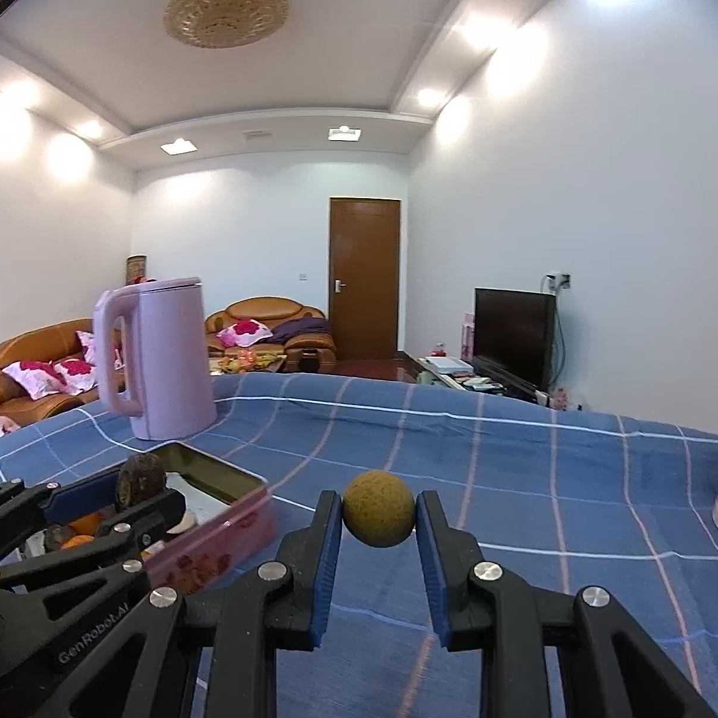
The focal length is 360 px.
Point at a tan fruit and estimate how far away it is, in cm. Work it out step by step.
Location: (378, 510)
Edge pixels: (379, 470), (379, 547)
Size in pixels = 547 - 470 = 77 px
Actual size ≈ 2.6 cm
Depth = focal length × actual size / size in pixels = 360 × 2.6 / 77 = 12.2 cm
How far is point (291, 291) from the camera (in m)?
4.10
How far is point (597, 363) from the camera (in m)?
1.33
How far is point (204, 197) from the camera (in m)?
3.54
